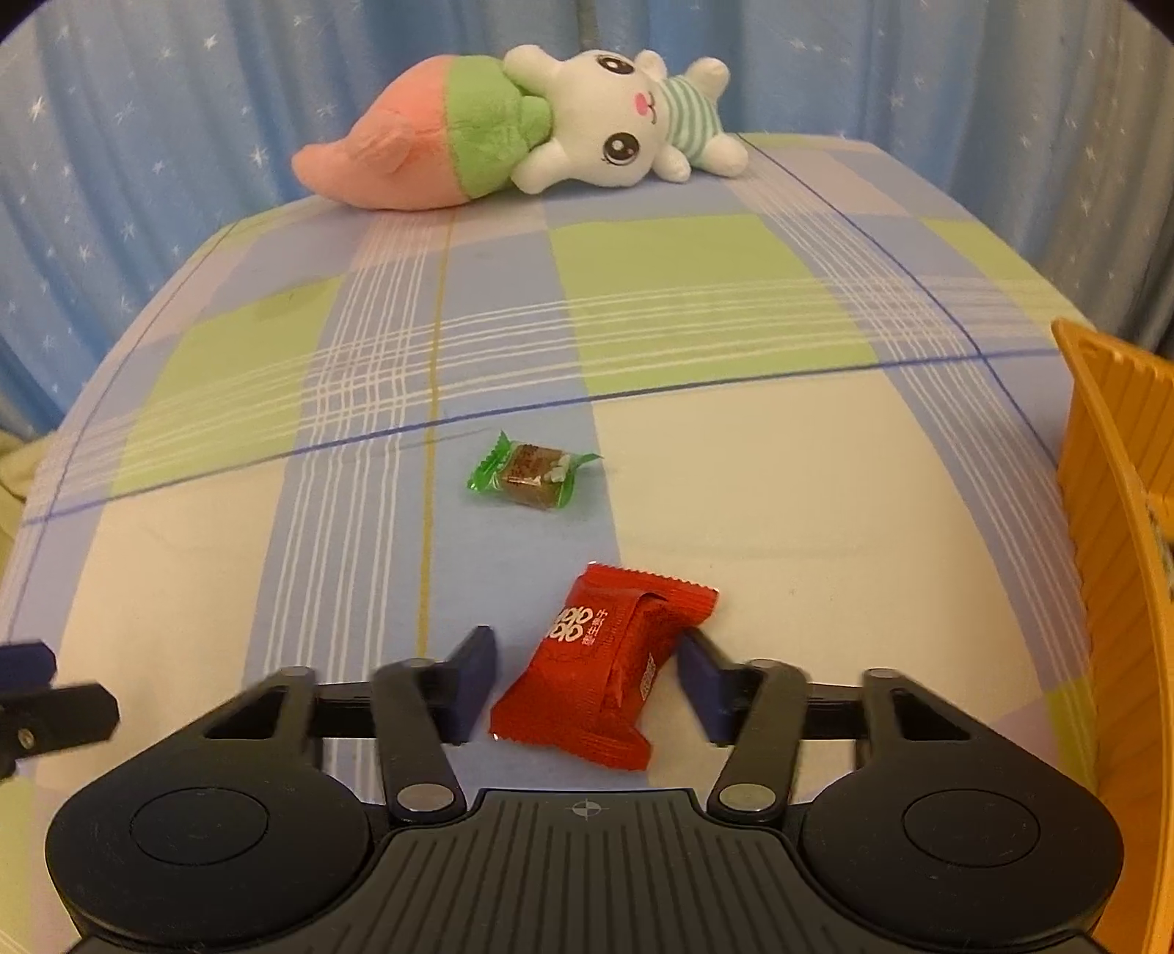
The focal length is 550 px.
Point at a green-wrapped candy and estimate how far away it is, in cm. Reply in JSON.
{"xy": [533, 474], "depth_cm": 20.2}
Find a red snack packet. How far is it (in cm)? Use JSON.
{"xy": [606, 672], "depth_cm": 14.3}
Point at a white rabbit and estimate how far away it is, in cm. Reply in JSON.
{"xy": [514, 140], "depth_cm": 33.1}
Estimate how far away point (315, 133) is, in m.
0.484
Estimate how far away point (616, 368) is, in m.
0.250
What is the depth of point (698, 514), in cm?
20.0
